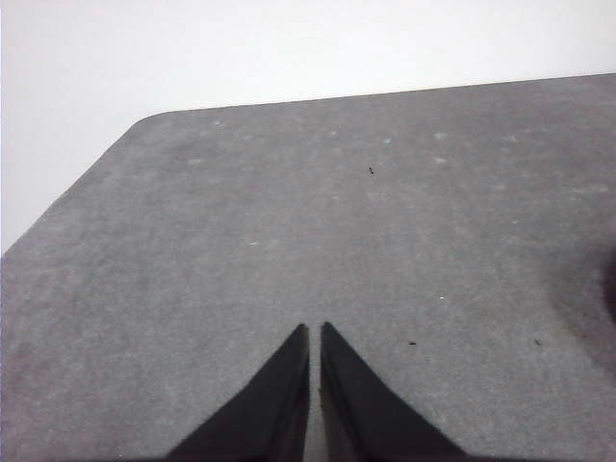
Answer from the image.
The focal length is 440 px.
Please report the distance between the lens and the surface at [113, 364].
A) 27.8 cm
B) 12.8 cm
C) 60.3 cm
A) 27.8 cm

Is the surface at [423, 66] nearer the camera than the surface at [592, 323] is?
A) No
B) Yes
A) No

Next, the distance between the surface at [126, 61] and the surface at [179, 163].
A) 24.7 cm
B) 14.5 cm
A) 24.7 cm

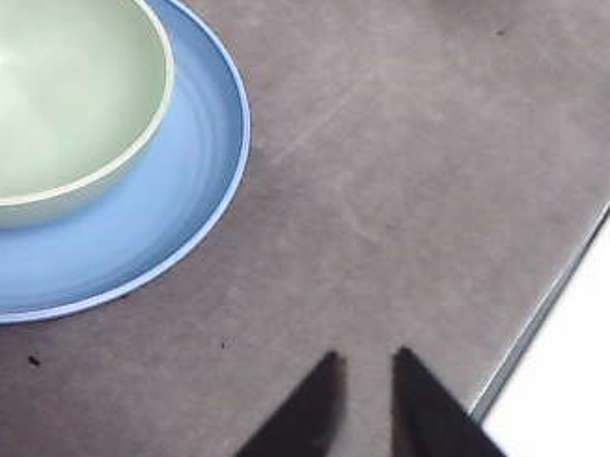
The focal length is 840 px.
Please report the distance between the lens and the surface at [469, 353].
A) 122.1 cm
B) 68.6 cm
C) 38.6 cm
C) 38.6 cm

Next, the distance between the surface at [17, 375] and the surface at [500, 297].
A) 34.4 cm
B) 13.4 cm
C) 21.5 cm
C) 21.5 cm

